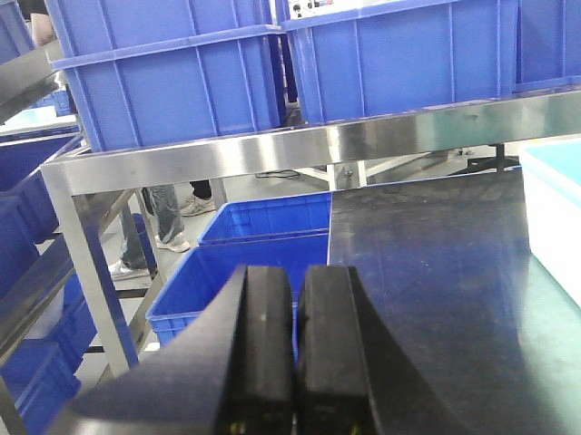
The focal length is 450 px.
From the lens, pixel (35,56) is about 1.075 meters away.
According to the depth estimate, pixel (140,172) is 0.702 meters from the camera.
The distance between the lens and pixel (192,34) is 0.679 meters.
